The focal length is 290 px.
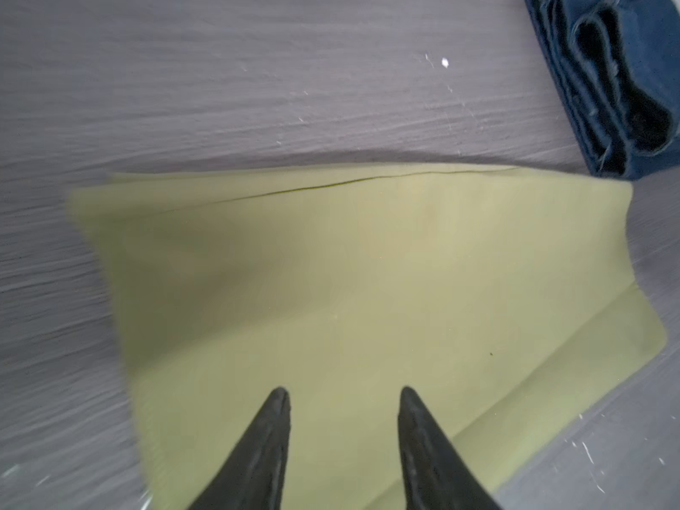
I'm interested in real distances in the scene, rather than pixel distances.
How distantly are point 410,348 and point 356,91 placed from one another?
0.602ft

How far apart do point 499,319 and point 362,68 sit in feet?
0.706

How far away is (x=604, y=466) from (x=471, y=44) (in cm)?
36.3

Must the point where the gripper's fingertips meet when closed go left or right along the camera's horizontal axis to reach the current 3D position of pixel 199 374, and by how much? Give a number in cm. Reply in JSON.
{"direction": "left", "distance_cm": 7.5}

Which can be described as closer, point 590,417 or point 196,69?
point 196,69

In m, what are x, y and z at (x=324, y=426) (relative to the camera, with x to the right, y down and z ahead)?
(-0.009, 0.095, 0.173)

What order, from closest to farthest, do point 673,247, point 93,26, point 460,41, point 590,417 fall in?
1. point 93,26
2. point 590,417
3. point 460,41
4. point 673,247

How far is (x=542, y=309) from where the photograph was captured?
24.2 centimetres

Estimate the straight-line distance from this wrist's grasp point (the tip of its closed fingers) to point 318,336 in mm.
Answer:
85

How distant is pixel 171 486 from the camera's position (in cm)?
14.6

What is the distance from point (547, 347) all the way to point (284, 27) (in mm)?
314

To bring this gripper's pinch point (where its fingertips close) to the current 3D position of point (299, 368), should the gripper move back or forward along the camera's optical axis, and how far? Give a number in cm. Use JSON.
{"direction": "forward", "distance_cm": 7.8}

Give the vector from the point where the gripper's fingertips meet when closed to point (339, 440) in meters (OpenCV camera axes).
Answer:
(0.001, 0.056, 0.079)

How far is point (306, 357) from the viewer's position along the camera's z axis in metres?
0.176

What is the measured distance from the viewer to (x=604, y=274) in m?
0.275

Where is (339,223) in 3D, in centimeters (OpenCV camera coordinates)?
(0.0, -2.1, 19.6)

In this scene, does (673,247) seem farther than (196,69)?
Yes

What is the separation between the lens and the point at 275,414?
0.081 metres

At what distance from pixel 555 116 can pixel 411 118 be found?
17.8cm

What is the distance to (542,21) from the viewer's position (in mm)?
300

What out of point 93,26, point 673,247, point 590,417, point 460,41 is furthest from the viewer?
point 673,247

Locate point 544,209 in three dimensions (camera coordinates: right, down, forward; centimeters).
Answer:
(18.6, -3.9, 25.9)

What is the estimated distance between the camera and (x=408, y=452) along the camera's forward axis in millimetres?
84

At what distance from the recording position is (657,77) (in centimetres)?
29.2

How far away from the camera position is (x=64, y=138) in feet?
0.500

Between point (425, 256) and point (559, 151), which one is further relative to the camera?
point (559, 151)
